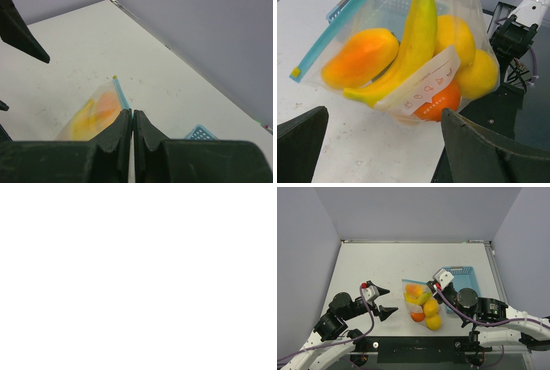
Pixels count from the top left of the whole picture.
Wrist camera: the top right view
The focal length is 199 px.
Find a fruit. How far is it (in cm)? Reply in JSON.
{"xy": [418, 39], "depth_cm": 23.3}
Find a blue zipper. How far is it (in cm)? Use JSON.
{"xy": [339, 23], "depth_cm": 22.5}
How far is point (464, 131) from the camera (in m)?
0.101
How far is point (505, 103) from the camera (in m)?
0.492
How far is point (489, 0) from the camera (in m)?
0.721
